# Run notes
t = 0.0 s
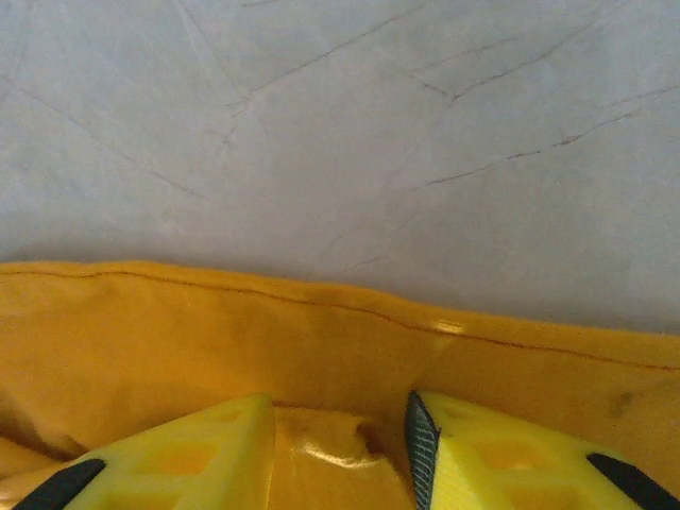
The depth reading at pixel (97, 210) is 11 centimetres.
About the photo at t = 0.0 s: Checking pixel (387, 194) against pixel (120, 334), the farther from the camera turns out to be pixel (120, 334).
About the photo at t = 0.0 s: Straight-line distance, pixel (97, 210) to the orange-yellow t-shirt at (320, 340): 7 centimetres.
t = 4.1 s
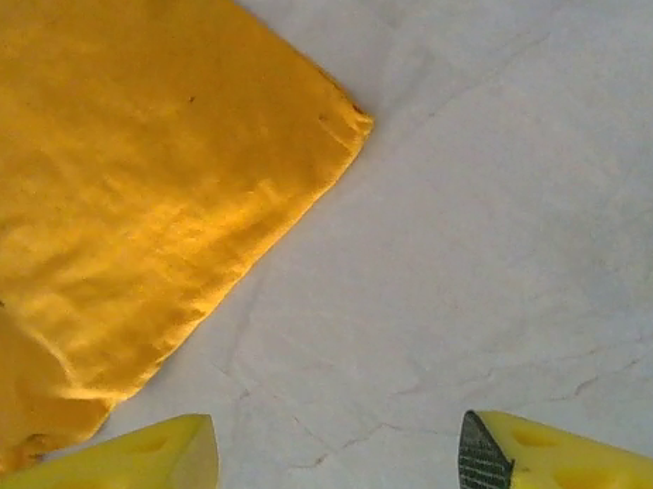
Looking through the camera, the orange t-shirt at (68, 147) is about 30 centimetres away.
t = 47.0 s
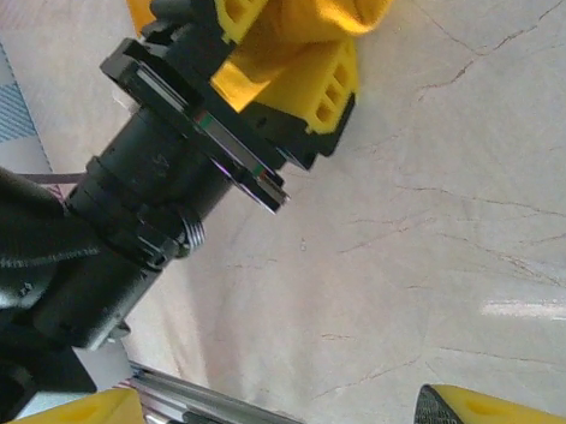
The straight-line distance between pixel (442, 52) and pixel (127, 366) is 74 centimetres.
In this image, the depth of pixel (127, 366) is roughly 79 centimetres.
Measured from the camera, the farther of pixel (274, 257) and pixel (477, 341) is pixel (274, 257).
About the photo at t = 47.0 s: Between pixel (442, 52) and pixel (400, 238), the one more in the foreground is pixel (442, 52).
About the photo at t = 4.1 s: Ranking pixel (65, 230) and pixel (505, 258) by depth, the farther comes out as pixel (65, 230).
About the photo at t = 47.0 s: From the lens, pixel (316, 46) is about 24 centimetres away.
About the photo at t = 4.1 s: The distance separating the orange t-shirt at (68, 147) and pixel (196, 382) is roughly 15 centimetres.
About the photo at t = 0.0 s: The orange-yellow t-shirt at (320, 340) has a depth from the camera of 9 centimetres.
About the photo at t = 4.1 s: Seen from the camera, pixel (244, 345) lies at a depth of 30 centimetres.
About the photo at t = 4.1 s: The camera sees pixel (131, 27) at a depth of 28 centimetres.
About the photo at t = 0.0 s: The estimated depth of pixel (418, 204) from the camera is 8 centimetres.
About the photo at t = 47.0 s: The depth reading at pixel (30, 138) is 76 centimetres.
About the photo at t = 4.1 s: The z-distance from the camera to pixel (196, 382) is 33 centimetres.
